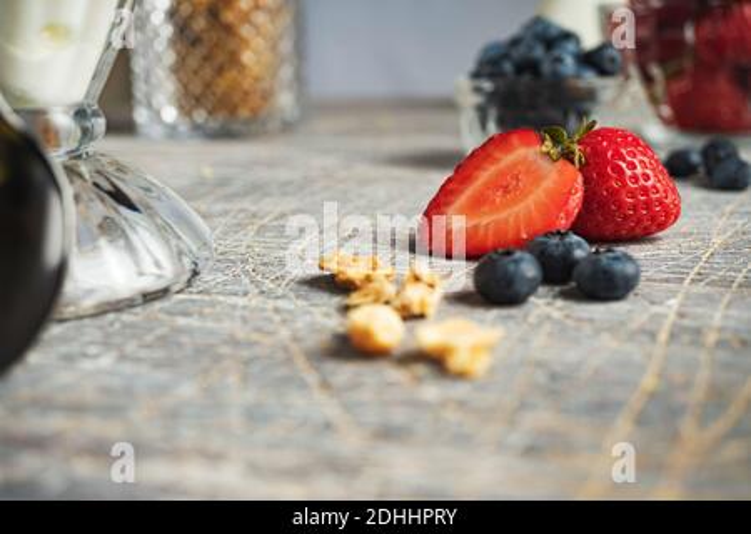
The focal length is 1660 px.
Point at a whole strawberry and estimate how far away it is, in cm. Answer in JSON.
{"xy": [616, 182], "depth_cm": 38.3}
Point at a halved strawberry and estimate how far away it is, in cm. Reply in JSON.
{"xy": [503, 197], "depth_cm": 37.2}
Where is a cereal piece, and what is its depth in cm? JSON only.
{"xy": [459, 346], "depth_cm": 29.8}
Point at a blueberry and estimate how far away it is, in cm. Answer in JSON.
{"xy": [508, 276], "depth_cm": 33.2}
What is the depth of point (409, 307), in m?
0.327
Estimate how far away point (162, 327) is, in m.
0.320
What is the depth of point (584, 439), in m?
0.274
